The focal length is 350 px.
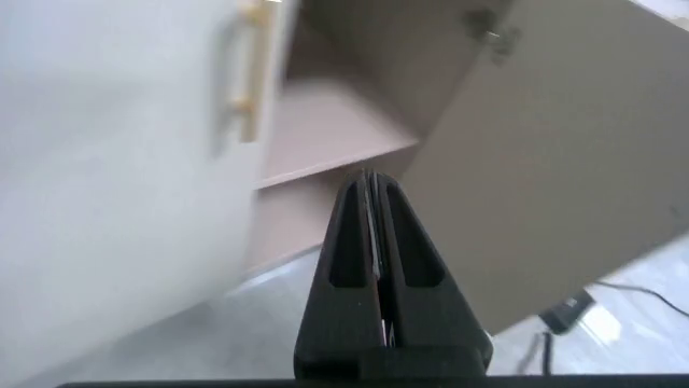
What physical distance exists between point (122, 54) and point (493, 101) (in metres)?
0.522

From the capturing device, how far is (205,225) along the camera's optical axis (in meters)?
0.455

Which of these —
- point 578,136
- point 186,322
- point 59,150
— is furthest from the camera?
point 186,322

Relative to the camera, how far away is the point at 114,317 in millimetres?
502

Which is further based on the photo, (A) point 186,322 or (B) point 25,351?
(A) point 186,322

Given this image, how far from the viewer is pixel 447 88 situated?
0.629 metres

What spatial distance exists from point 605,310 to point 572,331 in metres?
0.200

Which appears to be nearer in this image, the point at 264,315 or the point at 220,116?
the point at 220,116

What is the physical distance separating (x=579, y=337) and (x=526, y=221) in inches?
25.96

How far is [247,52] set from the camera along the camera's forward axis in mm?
281

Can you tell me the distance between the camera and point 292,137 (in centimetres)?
59.5

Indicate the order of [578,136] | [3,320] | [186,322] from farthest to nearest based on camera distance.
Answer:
1. [186,322]
2. [578,136]
3. [3,320]

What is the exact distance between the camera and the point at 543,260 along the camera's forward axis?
61.1cm

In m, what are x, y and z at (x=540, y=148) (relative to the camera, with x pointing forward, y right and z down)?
(0.544, 0.306, -0.078)

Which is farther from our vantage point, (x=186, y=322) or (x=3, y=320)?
(x=186, y=322)

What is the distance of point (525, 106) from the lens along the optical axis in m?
0.537

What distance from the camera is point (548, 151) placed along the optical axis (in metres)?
0.538

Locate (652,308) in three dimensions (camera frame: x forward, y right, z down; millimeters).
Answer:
(1204, 1070, 383)

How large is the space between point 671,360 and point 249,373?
1295 mm

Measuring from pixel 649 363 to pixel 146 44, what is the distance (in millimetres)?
1474

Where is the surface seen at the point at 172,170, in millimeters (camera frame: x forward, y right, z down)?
(338, -166, -27)

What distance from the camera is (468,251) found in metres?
0.714

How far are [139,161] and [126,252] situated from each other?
152mm
